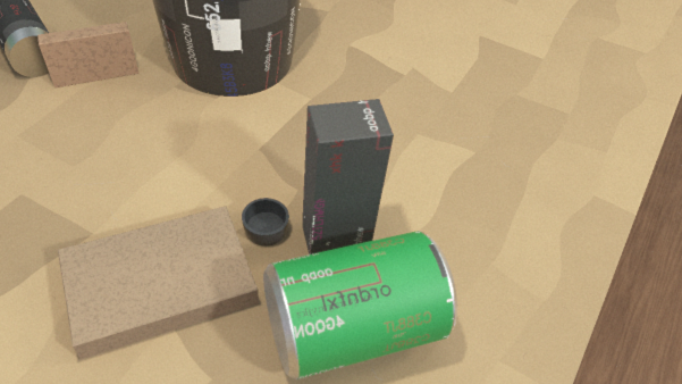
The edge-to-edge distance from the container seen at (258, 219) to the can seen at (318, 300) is 1.9 inches.
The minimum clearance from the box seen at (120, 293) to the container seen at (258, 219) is 0.3 inches.
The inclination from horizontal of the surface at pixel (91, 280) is 0 degrees.
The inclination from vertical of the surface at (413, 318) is 34 degrees.
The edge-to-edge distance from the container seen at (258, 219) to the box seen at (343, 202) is 0.4 inches.
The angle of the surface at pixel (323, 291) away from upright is 80 degrees.
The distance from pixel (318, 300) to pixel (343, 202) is 3.2 inches.
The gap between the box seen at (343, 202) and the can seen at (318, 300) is 0.8 inches.
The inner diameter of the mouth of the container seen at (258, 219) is 1.2 inches.
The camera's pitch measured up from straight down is 41 degrees.
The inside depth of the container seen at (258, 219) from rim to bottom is 0.5 inches.
